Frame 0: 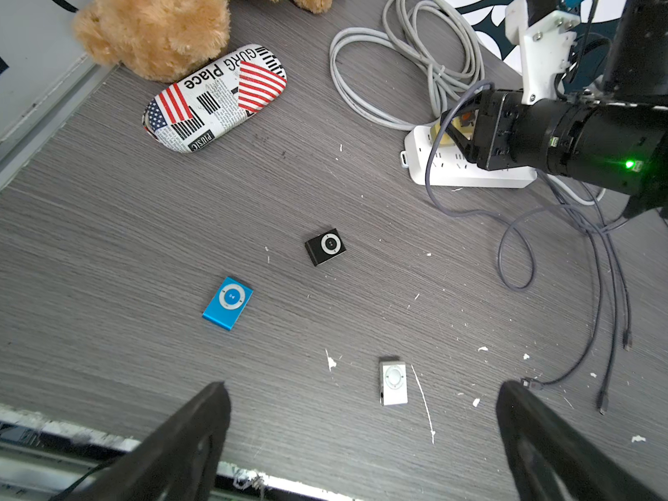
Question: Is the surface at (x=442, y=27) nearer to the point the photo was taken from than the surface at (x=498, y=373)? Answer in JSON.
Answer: {"result": false}

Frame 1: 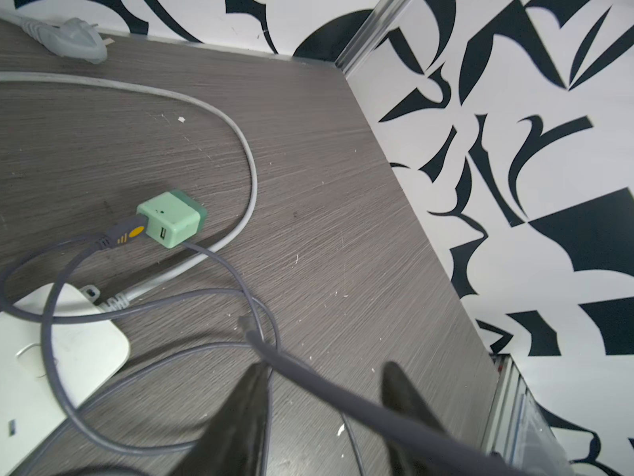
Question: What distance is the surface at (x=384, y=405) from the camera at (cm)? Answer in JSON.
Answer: {"result_cm": 7.8}

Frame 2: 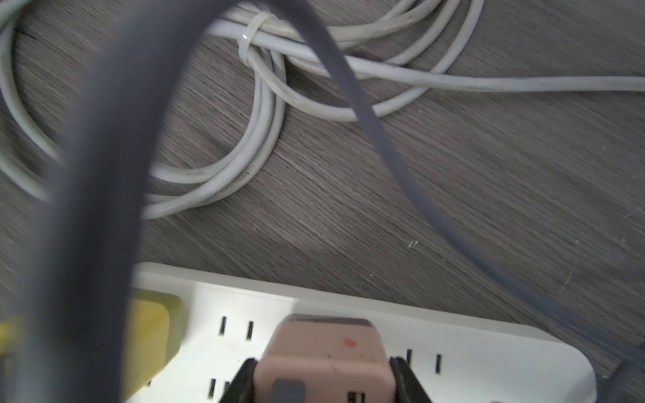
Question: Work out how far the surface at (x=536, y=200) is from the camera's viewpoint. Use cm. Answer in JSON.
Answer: {"result_cm": 15.8}

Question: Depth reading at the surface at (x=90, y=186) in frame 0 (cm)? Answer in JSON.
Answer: {"result_cm": 27.4}

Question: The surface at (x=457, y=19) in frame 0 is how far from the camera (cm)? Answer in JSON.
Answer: {"result_cm": 48.8}

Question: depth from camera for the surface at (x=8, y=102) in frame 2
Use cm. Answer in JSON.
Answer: {"result_cm": 17.5}

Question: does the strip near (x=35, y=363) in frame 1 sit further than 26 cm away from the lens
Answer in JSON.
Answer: {"result": false}

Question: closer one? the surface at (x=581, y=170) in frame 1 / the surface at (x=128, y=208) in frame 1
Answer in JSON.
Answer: {"result": "surface at (x=128, y=208) in frame 1"}

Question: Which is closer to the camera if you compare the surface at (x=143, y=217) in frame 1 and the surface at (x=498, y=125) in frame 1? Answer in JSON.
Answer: {"result": "surface at (x=143, y=217) in frame 1"}

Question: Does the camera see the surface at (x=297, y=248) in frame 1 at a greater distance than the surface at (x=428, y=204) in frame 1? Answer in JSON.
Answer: {"result": false}

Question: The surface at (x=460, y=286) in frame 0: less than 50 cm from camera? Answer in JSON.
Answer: {"result": true}

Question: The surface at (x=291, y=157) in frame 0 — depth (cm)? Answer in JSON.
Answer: {"result_cm": 33.9}

